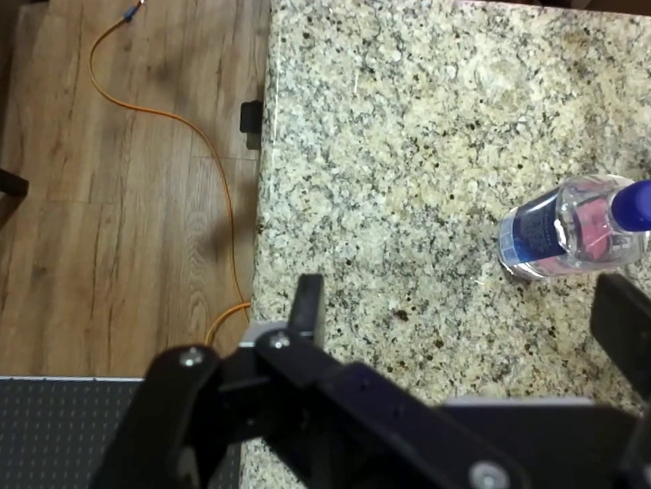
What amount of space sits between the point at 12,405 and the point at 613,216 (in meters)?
1.37

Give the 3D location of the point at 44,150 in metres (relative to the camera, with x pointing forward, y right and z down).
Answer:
(1.338, -0.711, -0.240)

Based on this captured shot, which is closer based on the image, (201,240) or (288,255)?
(288,255)

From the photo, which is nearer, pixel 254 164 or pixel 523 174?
pixel 523 174

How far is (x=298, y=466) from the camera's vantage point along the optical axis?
10.6 centimetres

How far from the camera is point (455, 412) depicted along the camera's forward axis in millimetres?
92

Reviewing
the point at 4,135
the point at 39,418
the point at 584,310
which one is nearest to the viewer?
the point at 584,310

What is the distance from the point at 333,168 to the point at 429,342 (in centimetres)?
18.1

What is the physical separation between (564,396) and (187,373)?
16.73 inches

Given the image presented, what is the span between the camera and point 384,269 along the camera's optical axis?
448 mm

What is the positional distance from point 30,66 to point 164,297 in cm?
70.4

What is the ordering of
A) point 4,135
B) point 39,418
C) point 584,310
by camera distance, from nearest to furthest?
point 584,310 → point 39,418 → point 4,135

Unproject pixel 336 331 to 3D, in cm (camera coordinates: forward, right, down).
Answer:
(44.0, 1.0, 7.7)

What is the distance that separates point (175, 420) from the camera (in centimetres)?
9.1

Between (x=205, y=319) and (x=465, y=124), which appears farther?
(x=205, y=319)

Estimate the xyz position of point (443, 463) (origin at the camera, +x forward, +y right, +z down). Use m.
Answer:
(0.070, 0.017, 0.031)

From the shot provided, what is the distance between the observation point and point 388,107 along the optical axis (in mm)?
469

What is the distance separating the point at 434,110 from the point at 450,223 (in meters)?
0.11

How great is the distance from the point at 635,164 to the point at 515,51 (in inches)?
6.43

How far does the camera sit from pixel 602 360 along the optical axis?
438 millimetres

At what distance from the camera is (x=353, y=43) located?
47.8cm

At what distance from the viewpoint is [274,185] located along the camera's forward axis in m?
0.46

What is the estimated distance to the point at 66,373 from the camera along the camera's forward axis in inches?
49.59
